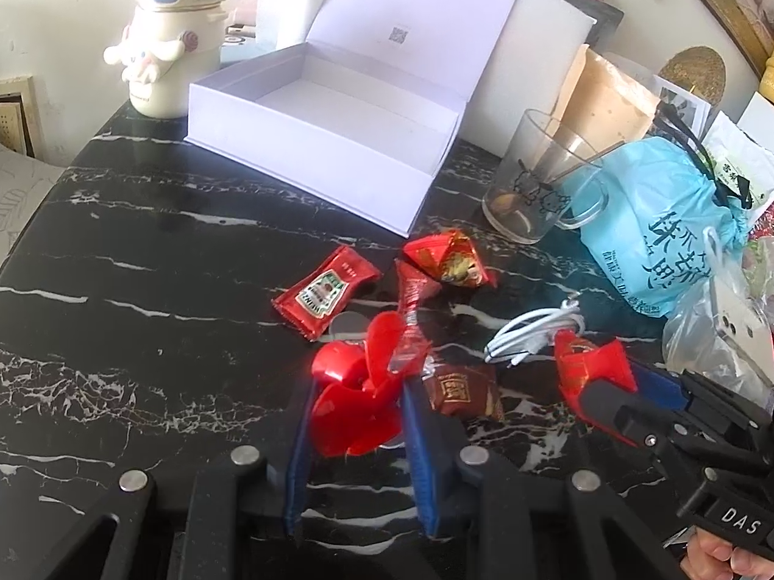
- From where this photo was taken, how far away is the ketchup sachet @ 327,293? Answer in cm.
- 23 centimeters.
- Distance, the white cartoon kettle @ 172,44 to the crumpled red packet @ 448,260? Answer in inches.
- 11 inches.
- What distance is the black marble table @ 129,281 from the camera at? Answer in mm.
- 202 millimeters.
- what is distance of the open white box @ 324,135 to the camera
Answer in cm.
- 26 centimeters.
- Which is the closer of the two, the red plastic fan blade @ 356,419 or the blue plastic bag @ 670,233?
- The red plastic fan blade.
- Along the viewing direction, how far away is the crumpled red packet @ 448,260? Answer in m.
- 0.26 meters.
